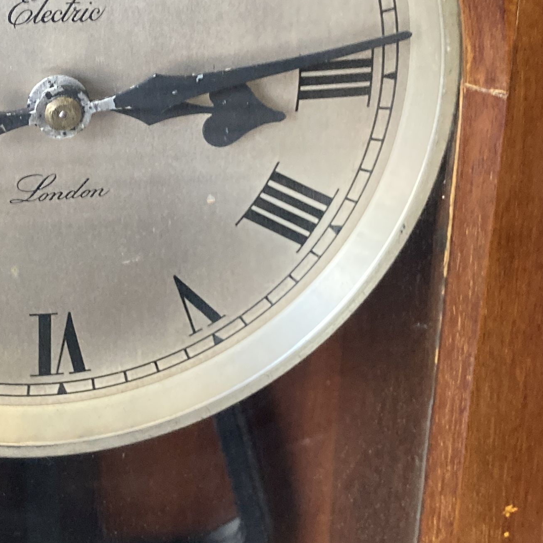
Query: Report the depth value at the minute hand seen at 212,82. (in centimetres) Format: JSON
Result: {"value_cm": 39.6}
Query: what is distance between the clock dial seen at 45,67 and the minute hand seen at 212,82
(in centimetres) Format: JSON
Result: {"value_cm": 4.1}
